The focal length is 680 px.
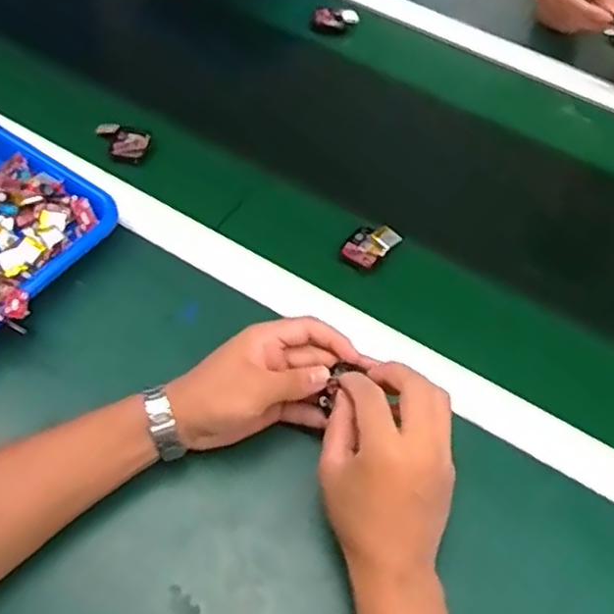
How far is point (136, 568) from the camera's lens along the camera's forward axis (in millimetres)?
456

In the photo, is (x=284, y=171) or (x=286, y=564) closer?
(x=286, y=564)

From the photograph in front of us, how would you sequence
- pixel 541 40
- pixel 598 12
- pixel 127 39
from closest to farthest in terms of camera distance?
pixel 598 12 < pixel 541 40 < pixel 127 39

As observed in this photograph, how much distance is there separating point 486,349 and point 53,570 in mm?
390

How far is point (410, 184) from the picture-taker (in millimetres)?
822

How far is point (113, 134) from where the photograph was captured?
669 millimetres

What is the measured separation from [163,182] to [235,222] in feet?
0.266

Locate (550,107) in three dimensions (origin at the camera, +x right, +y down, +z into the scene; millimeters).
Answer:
(308, -252, 863)

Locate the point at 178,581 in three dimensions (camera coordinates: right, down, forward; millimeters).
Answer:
(-85, 181, 455)

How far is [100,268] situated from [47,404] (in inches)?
4.76

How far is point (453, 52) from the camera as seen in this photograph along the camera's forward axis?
2.699 feet

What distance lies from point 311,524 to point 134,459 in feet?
0.422

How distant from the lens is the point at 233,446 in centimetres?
50.2

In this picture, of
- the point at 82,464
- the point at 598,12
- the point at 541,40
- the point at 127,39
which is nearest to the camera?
the point at 82,464

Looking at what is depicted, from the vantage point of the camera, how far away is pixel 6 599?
43.5 centimetres

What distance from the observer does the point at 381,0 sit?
85.7cm

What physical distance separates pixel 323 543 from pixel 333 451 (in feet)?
0.253

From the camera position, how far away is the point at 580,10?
75.6 cm

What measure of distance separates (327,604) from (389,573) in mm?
74

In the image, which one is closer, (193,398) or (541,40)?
(193,398)

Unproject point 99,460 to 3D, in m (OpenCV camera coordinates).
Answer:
(-0.137, 0.102, 0.454)

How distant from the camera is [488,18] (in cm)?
87.2

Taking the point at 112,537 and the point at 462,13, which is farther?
the point at 462,13
